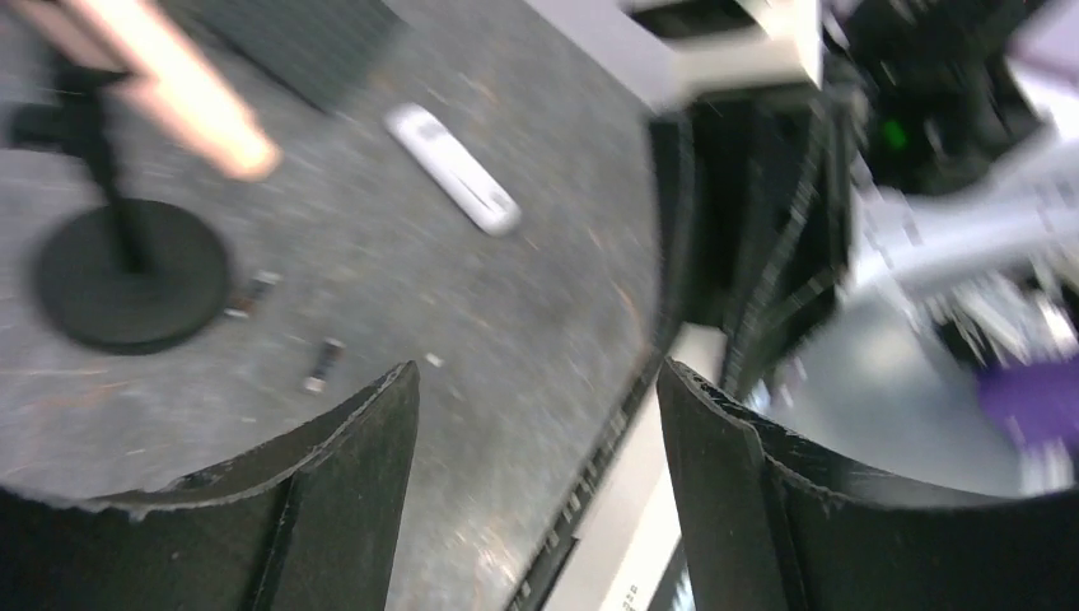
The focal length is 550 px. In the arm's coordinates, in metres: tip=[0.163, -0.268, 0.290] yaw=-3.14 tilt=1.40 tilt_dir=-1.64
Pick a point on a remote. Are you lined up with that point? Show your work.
Remote: pixel (481, 197)
Spot straight below the gripper: (387, 520)
Gap right in the image ≈ 0.042 m
Gap up in the image ≈ 0.278 m
Image right, in the arm's axes = (cos(yaw), sin(yaw)) = (cos(-3.14), sin(-3.14)) = (-1.000, -0.002)
Image up, in the arm's axes = (-sin(yaw), cos(yaw)) = (0.002, -1.000)
Move = gap right × image right + gap up × image up = 0.042 × (-1.000, -0.002) + 0.278 × (0.002, -1.000) = (-0.041, -0.278) m
Target = tip + move = (0.163, -0.268) + (-0.041, -0.278) = (0.122, -0.546) m
Distance to move = √((-0.041)² + (-0.278)²) = 0.281 m
Lined up (within 0.02 m)? 0.281 ≥ 0.02, so no
